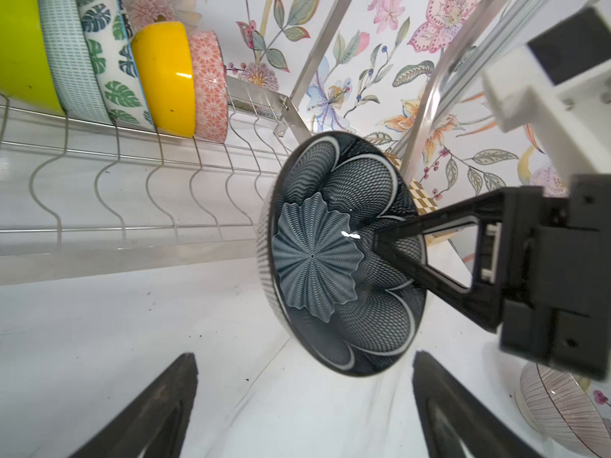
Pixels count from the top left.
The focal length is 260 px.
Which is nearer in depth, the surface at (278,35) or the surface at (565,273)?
The surface at (565,273) is nearer.
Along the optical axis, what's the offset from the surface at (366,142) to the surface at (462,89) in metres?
Around 0.498 m deeper.
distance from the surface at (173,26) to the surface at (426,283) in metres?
approx 0.315 m
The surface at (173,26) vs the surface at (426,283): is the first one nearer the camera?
no
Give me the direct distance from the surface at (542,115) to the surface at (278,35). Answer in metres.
Around 0.466 m.
